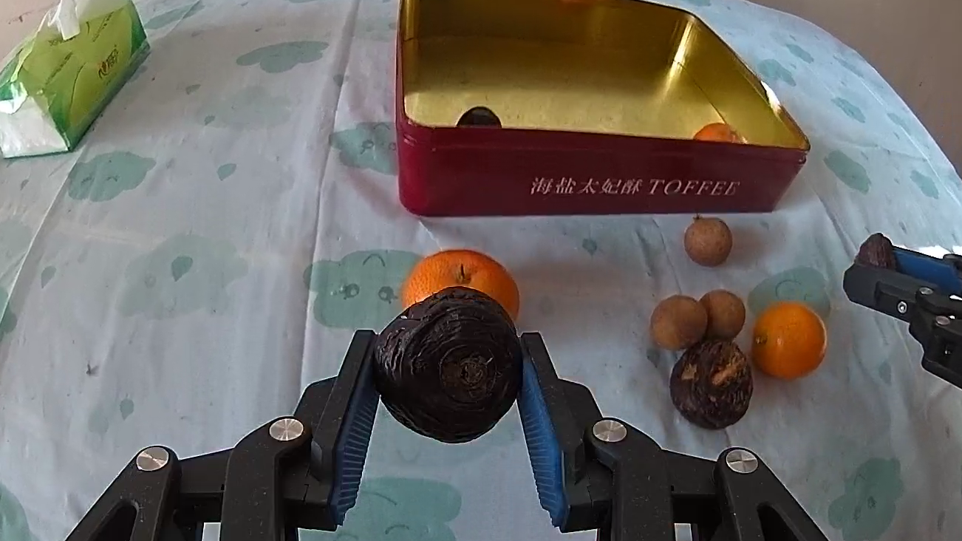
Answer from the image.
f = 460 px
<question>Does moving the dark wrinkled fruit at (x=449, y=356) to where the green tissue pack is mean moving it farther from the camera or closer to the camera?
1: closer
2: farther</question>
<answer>2: farther</answer>
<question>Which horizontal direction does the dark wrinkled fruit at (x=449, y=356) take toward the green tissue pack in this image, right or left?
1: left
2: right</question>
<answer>1: left</answer>
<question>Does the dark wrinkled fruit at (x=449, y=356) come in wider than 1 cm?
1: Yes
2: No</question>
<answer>1: Yes</answer>
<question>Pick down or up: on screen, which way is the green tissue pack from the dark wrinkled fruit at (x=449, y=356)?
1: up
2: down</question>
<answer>1: up</answer>
